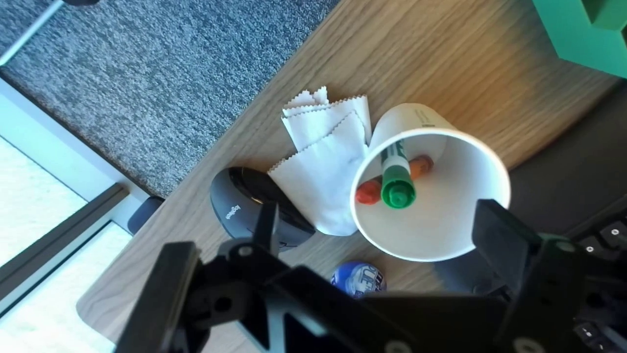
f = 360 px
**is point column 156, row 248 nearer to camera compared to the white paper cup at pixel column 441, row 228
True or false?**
False.

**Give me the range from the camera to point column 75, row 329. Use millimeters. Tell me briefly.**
That's 1220 millimeters.

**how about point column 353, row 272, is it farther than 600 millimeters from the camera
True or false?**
False.

